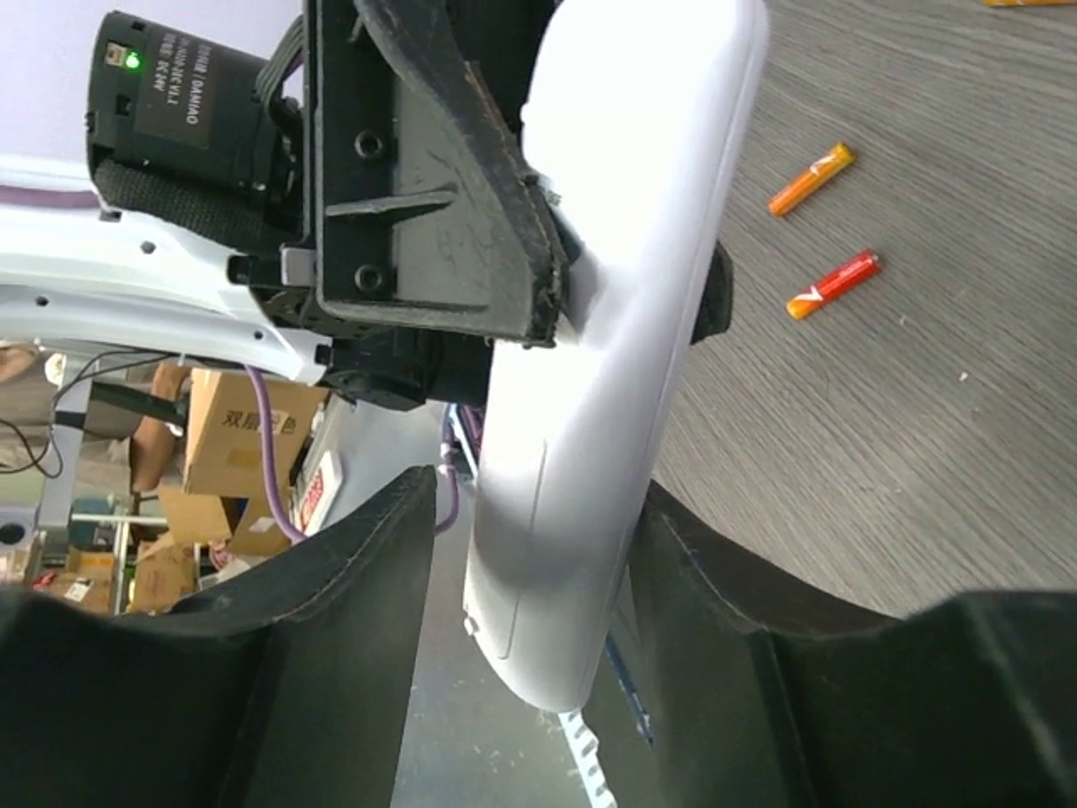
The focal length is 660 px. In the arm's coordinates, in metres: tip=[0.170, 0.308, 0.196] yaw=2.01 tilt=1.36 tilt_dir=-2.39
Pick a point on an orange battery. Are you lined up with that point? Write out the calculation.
Orange battery: at (825, 169)
Spot straight below the gripper: (929, 539)
Offset right in the image ≈ -0.009 m
Offset up in the image ≈ 0.166 m
Image right, in the arm's axes = (cos(yaw), sin(yaw)) = (cos(2.01), sin(2.01)) = (-0.425, 0.905)
Image up, in the arm's axes = (-sin(yaw), cos(yaw)) = (-0.905, -0.425)
Move = offset right × image right + offset up × image up = -0.009 × (-0.425, 0.905) + 0.166 × (-0.905, -0.425) = (-0.146, -0.079) m
Goal = tip + move = (0.170, 0.308) + (-0.146, -0.079) = (0.024, 0.229) m
Distance to move = √((-0.146)² + (-0.079)²) = 0.166 m
Lined up (within 0.02 m)? 0.166 ≥ 0.02, so no
